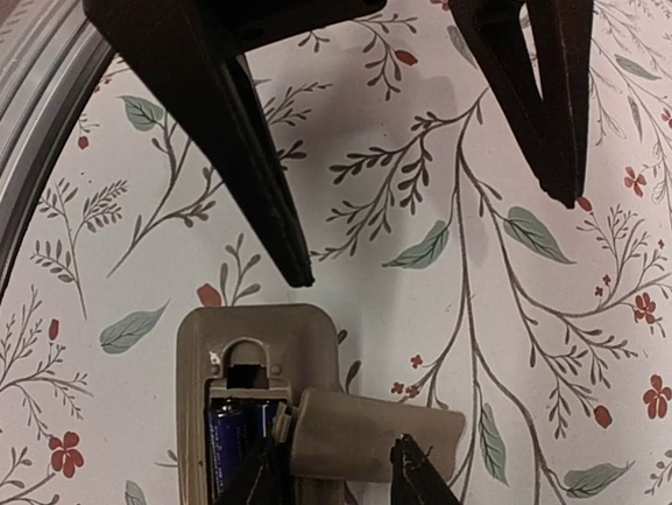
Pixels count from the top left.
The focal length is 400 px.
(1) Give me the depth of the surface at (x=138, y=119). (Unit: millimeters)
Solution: I'd say 159 millimeters.
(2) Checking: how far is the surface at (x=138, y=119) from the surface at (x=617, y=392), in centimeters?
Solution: I'd say 22.8 centimeters.
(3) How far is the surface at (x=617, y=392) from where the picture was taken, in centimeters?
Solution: About 11.5 centimeters from the camera.
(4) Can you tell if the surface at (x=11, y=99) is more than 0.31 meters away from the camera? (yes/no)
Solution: no
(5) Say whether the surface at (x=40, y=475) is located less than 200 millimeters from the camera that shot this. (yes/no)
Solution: yes
